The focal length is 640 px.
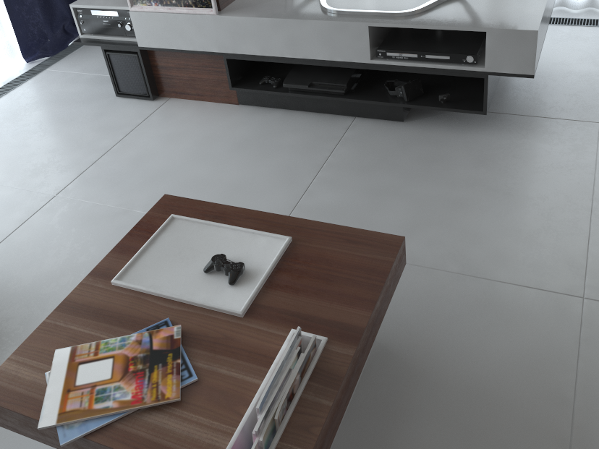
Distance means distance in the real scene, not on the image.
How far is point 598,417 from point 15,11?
3801mm

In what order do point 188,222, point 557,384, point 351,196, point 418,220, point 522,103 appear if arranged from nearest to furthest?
1. point 557,384
2. point 188,222
3. point 418,220
4. point 351,196
5. point 522,103

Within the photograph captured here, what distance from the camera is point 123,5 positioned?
3.16 m

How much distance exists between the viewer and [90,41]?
3325mm

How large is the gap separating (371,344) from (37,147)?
222 cm

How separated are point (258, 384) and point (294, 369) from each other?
0.10m

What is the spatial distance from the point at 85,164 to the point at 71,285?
2.72 feet

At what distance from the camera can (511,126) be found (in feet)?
9.08

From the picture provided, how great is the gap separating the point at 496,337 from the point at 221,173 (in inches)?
53.8

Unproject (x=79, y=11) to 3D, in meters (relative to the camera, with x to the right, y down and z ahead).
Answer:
(-1.16, -1.12, 3.29)

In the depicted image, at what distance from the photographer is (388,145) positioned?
9.09 ft

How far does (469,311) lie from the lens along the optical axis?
1990mm

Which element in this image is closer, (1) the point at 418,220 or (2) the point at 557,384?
(2) the point at 557,384

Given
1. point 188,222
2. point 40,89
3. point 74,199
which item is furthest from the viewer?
point 40,89

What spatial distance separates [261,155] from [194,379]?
1.51 metres

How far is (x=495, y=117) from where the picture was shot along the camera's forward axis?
2846 mm

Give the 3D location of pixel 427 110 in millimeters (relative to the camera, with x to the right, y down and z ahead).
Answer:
(601, -533, 2963)

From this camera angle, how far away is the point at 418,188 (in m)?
2.50

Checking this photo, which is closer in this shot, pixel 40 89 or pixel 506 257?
pixel 506 257

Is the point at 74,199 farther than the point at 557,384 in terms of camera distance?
Yes

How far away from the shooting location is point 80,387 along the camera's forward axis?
58.7 inches

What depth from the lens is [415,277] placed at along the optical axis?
2.13 metres

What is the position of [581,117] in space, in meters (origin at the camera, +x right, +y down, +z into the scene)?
(1.24, -0.47, 2.76)
